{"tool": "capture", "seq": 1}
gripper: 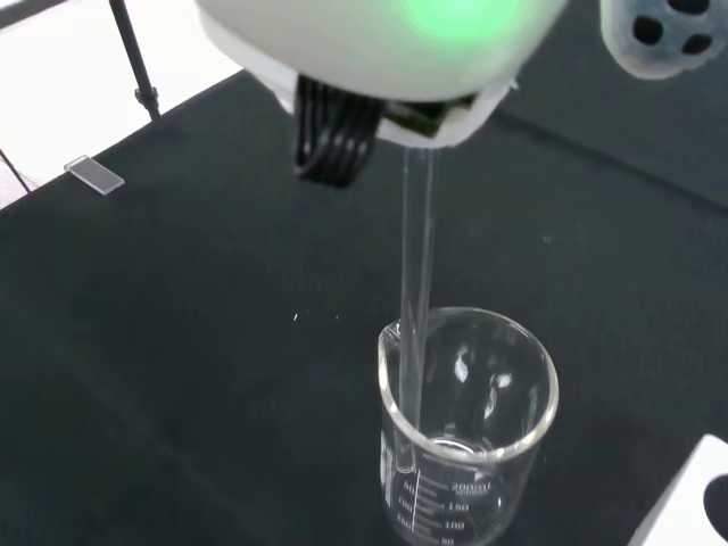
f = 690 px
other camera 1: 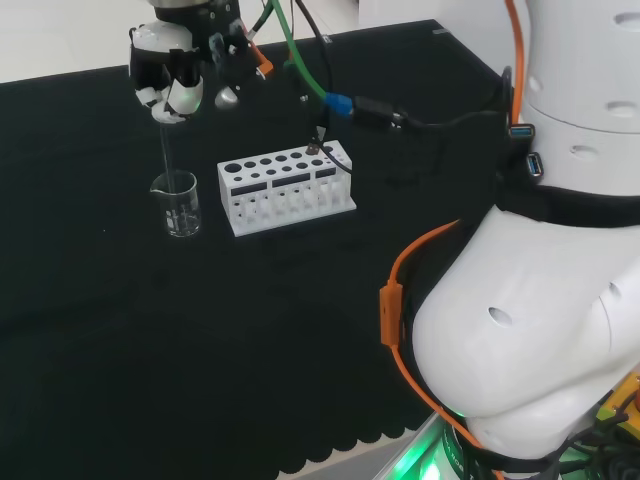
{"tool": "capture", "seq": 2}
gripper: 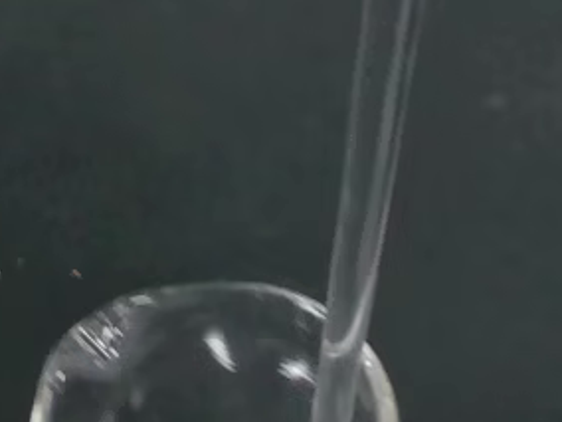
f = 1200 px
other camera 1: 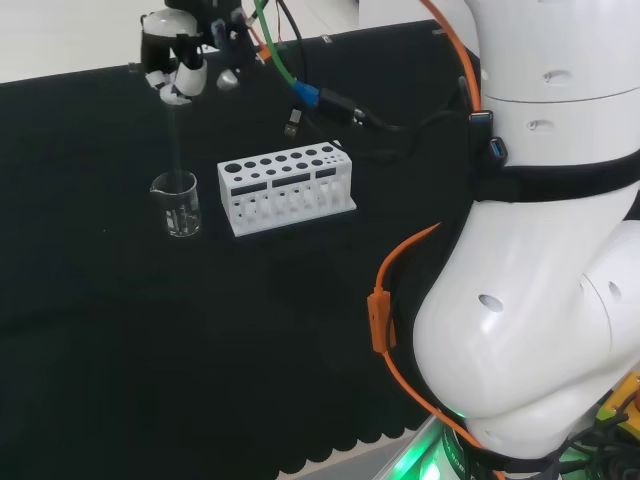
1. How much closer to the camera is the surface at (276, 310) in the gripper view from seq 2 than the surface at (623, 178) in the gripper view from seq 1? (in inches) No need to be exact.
10
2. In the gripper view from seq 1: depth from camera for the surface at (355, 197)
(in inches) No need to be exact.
19
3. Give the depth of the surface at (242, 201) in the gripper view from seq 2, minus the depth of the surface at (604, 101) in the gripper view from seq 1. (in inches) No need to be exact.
-7
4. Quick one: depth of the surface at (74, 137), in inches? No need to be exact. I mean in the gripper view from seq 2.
16
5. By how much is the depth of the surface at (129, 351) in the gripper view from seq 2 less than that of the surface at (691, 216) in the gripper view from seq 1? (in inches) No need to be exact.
9
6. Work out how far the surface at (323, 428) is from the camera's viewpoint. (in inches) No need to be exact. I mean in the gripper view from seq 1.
14
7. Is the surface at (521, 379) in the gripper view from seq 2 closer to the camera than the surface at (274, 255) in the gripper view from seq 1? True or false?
true
